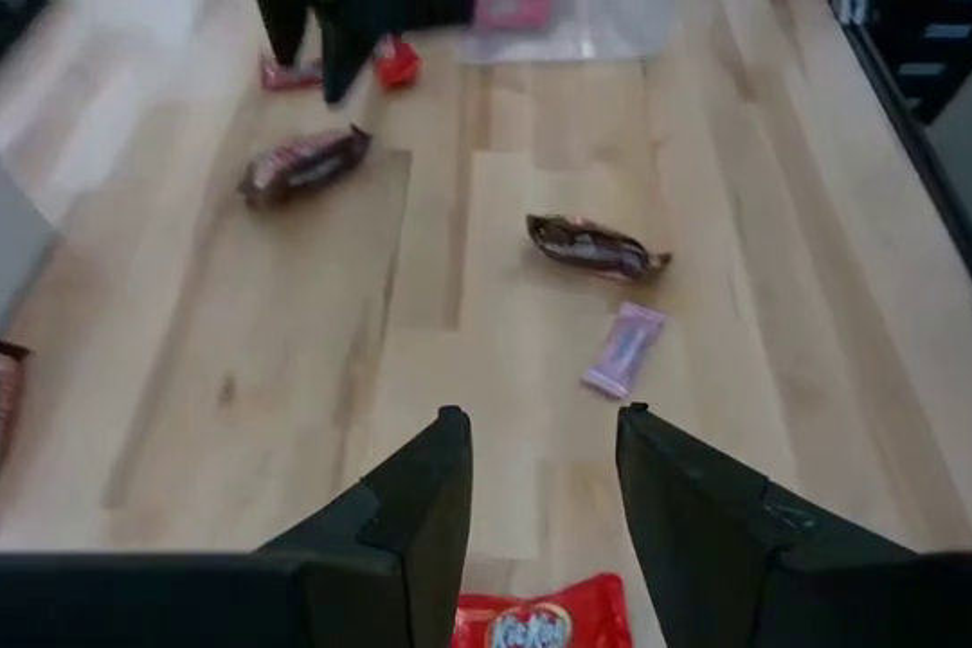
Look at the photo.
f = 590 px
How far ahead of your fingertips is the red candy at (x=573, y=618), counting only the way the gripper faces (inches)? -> 3.6
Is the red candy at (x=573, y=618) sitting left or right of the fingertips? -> right
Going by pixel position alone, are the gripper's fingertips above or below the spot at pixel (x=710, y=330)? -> below
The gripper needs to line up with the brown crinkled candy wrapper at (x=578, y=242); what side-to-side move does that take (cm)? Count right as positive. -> 4.0
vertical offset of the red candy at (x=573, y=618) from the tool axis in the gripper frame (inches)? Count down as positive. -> 5.6
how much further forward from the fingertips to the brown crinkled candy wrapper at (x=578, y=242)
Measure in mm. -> 250
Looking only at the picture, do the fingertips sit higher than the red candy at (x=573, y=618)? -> yes
